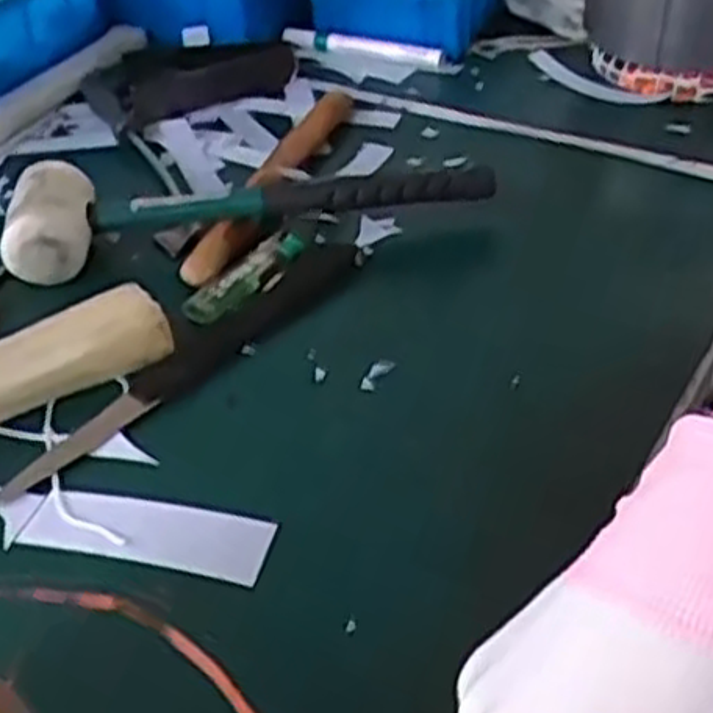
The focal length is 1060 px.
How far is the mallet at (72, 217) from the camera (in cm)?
65.4
